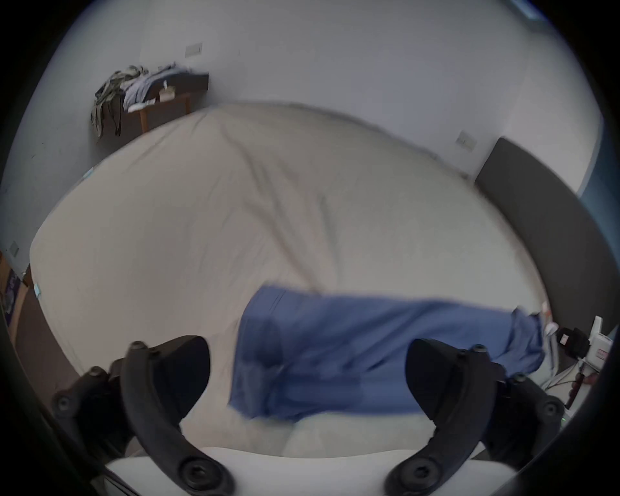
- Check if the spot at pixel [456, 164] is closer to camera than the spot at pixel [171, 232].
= No
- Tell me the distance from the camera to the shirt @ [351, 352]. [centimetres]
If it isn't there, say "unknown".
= 18.5
